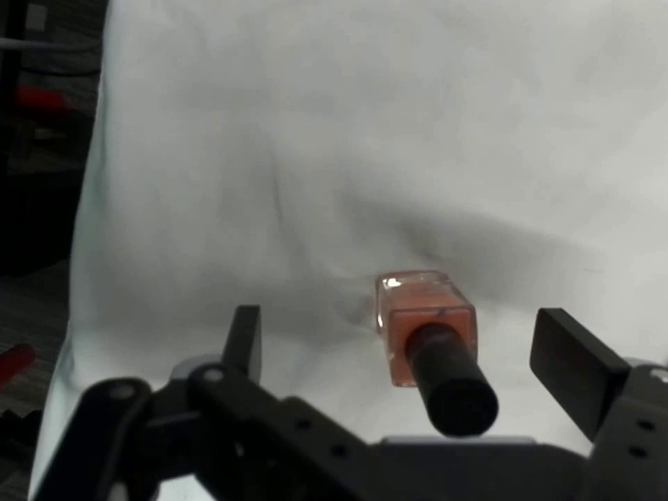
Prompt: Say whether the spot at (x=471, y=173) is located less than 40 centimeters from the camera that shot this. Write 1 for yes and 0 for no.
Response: 1

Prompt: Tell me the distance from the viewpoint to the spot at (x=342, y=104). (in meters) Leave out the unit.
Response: 0.185

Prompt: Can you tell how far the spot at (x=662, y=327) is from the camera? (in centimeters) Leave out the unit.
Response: 20.4

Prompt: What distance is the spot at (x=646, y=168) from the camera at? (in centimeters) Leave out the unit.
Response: 19.1

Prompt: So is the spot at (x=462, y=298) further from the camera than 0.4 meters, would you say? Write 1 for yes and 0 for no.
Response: 0

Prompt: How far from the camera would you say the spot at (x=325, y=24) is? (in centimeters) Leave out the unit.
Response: 17.9

